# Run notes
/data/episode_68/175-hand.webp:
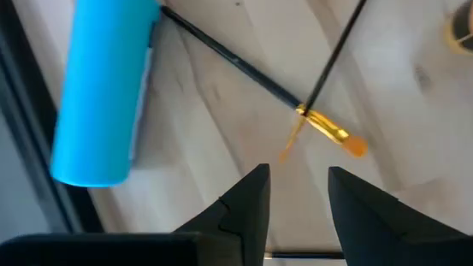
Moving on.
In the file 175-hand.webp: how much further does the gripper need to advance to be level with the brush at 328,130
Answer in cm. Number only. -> 8
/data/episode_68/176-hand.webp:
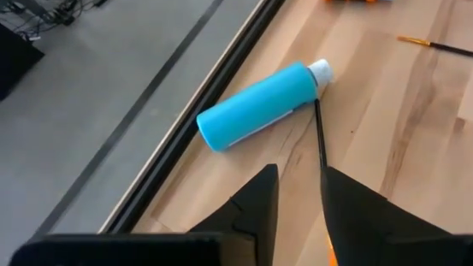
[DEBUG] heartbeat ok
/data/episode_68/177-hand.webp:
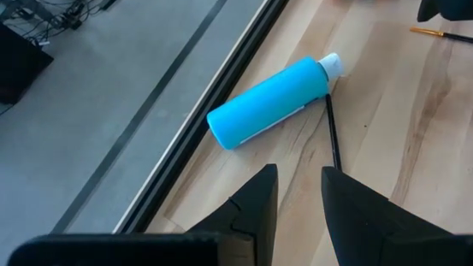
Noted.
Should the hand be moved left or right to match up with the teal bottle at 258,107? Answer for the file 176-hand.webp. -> left
